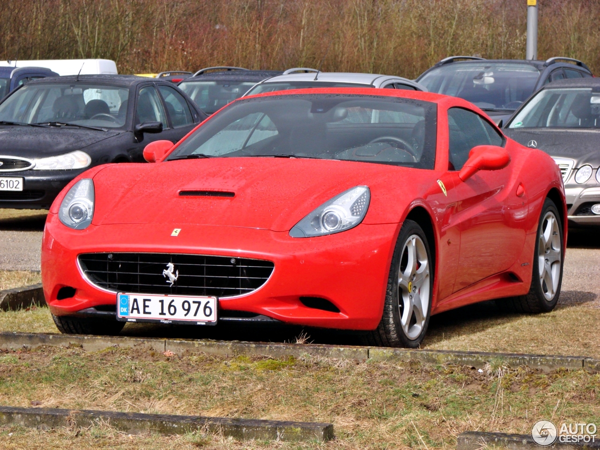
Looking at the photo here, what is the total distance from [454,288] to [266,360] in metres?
2.46

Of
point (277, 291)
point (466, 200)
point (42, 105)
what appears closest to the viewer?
point (277, 291)

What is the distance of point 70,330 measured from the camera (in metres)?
10.9

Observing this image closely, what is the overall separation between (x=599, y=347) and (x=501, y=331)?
115 cm

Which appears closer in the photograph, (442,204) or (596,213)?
(442,204)

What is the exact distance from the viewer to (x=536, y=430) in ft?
24.1

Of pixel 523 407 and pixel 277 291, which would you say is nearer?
pixel 523 407

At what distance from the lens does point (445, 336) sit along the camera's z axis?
11414 mm

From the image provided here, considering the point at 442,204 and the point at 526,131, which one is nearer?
the point at 442,204

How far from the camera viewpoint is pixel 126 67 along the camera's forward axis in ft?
209

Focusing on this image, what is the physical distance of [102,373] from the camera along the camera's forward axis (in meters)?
8.84

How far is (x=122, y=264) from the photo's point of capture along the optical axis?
9906mm

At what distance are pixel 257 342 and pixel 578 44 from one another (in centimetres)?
5830

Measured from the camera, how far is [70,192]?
35.2 feet

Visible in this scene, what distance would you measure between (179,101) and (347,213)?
622 inches

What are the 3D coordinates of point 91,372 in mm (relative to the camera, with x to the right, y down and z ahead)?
(-891, 629, 8867)

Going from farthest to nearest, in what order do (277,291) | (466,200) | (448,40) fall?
(448,40), (466,200), (277,291)

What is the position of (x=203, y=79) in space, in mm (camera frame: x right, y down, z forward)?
(-1491, -2246, 32187)

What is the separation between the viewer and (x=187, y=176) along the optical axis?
10844 millimetres

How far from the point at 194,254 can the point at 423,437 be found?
253 cm

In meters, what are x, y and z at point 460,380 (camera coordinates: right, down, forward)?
(0.66, 0.64, 8.59)

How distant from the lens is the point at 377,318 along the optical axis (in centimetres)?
980

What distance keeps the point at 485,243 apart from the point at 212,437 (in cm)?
506
